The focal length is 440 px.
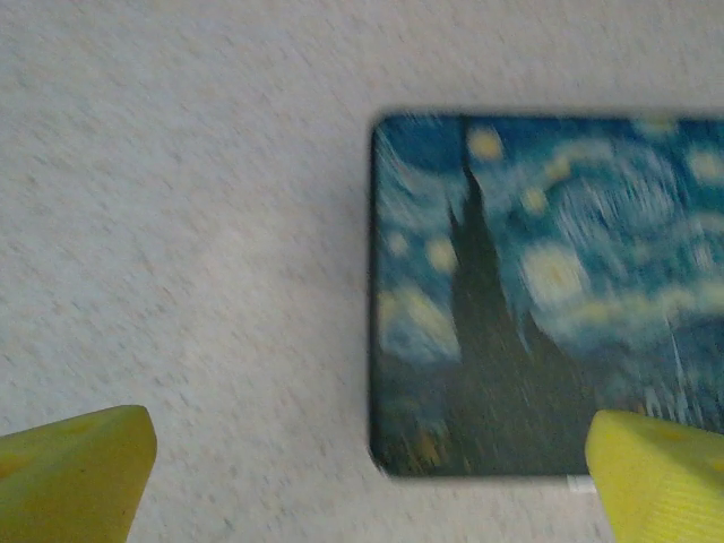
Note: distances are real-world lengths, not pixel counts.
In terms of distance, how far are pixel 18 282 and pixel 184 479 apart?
173 mm

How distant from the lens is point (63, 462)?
0.068 meters

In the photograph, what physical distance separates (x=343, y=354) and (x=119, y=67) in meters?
0.278

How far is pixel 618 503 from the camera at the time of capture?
8.3 centimetres

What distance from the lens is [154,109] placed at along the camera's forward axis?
325 millimetres

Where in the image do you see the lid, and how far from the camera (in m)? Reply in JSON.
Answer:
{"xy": [543, 294], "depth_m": 0.204}

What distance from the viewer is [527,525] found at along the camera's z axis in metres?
0.255

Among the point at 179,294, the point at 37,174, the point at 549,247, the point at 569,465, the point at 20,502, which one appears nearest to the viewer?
the point at 20,502

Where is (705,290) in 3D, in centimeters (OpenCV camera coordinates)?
(16.1, 0.9, 20.4)

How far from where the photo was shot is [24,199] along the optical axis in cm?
30.6

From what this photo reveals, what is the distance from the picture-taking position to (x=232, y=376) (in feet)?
0.905

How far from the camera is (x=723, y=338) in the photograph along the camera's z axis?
0.198m

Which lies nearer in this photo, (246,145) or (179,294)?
(179,294)

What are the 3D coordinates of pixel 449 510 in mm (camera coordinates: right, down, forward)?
(52, 141, 257)

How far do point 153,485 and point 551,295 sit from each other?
0.814 feet

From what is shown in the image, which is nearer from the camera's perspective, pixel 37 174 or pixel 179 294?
pixel 179 294

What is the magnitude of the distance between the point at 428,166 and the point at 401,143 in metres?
0.019

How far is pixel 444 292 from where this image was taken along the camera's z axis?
8.03 inches
